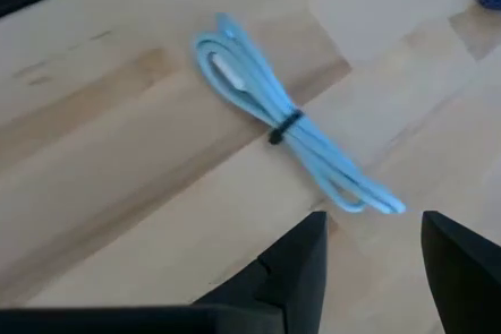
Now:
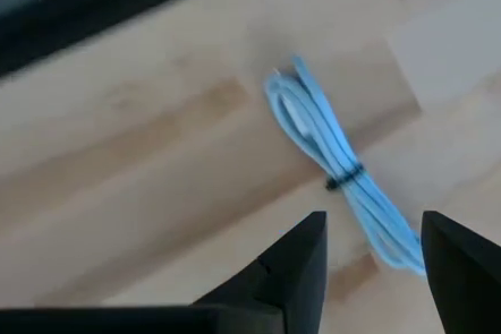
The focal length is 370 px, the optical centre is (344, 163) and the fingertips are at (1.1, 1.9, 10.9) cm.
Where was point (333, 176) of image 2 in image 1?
[274, 124]
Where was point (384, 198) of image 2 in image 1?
[329, 141]
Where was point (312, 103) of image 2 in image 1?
[244, 54]
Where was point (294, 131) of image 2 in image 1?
[227, 88]
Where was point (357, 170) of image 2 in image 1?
[298, 114]
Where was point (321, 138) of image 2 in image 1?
[257, 88]
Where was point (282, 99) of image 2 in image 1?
[212, 57]
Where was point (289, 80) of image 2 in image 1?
[218, 35]
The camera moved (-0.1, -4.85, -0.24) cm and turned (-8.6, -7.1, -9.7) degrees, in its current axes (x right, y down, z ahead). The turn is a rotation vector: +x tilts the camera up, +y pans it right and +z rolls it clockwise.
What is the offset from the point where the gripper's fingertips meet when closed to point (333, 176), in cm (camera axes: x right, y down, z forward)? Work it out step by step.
Match in image 1: (274, 124)
Lens distortion: small
With the camera's turn undone = (274, 124) rotated by (8.6, 7.1, 9.7) degrees = (332, 60)
Disparity in y = 60 - 176 = -116 px
Pixels from centre = 60 - 163 = -103 px
Depth = (focal length · move down - pixels from centre · move ahead) / disparity = (370 · (-4.85) - (-103) · (-0.24)) / (-116) = (-1794.5 - 24.72) / (-116) = -1819.22 / (-116) = 15.7 cm
Right of the camera = (x - centre x) · depth / focal length = (333 - 344) · 15.7 / 370 = -0.5 cm
Down from the camera = (y - centre y) · depth / focal length = (176 - 163) · 15.7 / 370 = 0.6 cm
From the fingertips = (right, down, depth) - fingertips = (-0.5, 0.6, 15.7) - (1.1, 1.9, 10.9) = (-1.6, -1.3, 4.8) cm
Would the fingertips close on that exact spot? no
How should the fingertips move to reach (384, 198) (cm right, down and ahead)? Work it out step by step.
Match in image 1: (329, 141)
Lens distortion: small
With the camera's turn undone = (329, 141) rotated by (8.6, 7.1, 9.7) degrees = (384, 86)
Disparity in y = 86 - 198 = -112 px
Pixels from centre = 86 - 163 = -77 px
Depth = (focal length · move down - pixels from centre · move ahead) / disparity = (370 · (-4.85) - (-77) · (-0.24)) / (-112) = (-1794.5 - 18.48) / (-112) = -1812.98 / (-112) = 16.2 cm
Right of the camera = (x - centre x) · depth / focal length = (384 - 344) · 16.2 / 370 = 1.8 cm
Down from the camera = (y - centre y) · depth / focal length = (198 - 163) · 16.2 / 370 = 1.5 cm
From the fingertips = (right, down, depth) - fingertips = (1.8, 1.5, 16.2) - (1.1, 1.9, 10.9) = (0.7, -0.4, 5.3) cm
Would the fingertips close on that exact spot? no
